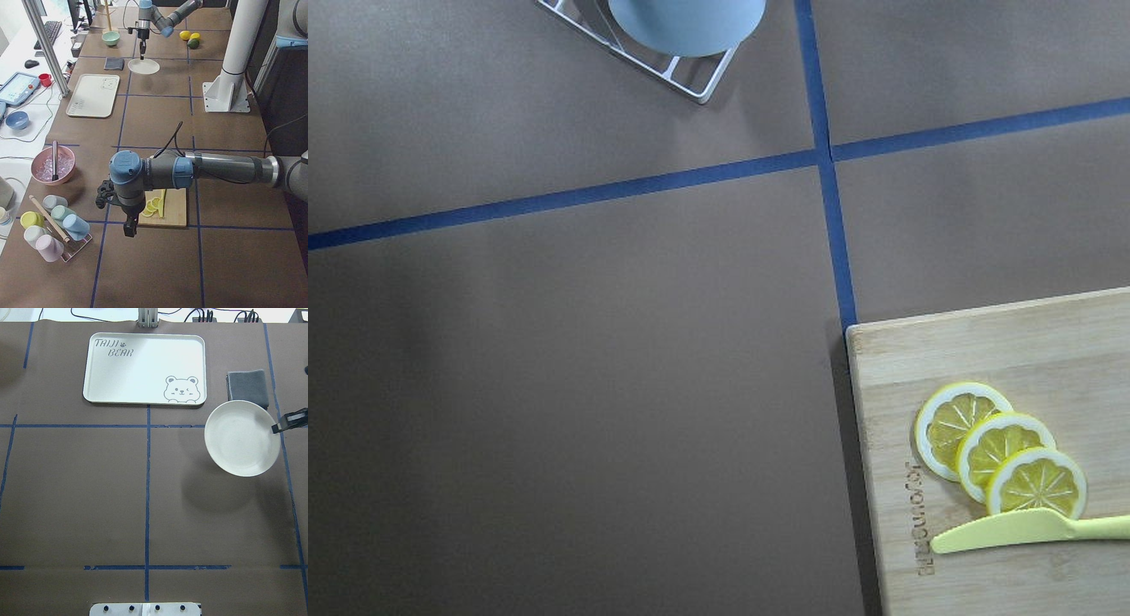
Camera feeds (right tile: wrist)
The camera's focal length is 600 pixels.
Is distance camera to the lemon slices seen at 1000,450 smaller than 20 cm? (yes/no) no
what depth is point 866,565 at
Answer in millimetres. 380 mm
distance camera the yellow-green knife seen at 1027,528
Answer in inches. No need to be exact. 14 in
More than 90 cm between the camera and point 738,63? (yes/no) no
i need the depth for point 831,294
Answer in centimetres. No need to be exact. 38 cm
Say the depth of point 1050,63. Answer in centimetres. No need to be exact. 36 cm
